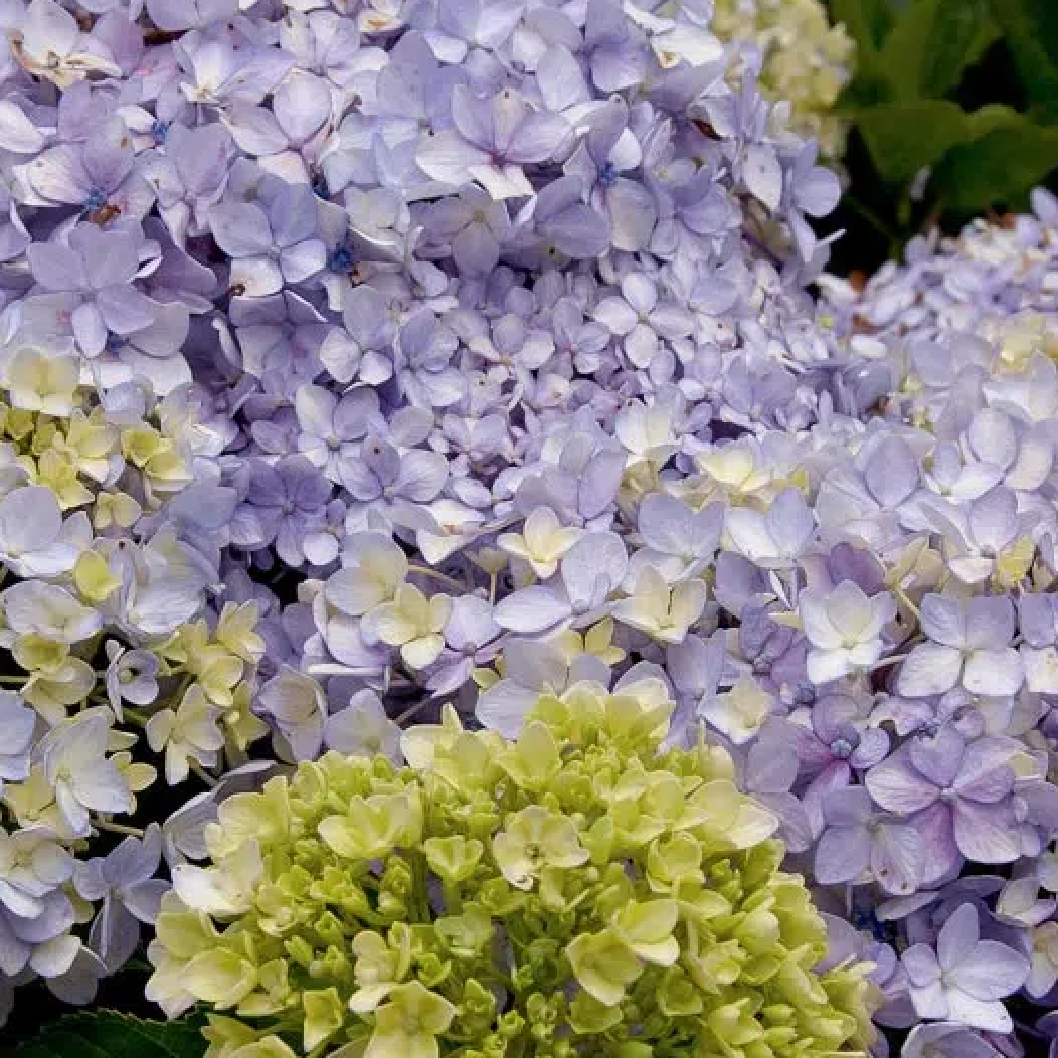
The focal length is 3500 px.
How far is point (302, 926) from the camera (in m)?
0.56
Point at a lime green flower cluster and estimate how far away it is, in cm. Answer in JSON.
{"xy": [519, 968], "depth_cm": 55.8}
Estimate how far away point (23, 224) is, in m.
0.68
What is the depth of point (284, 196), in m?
0.67
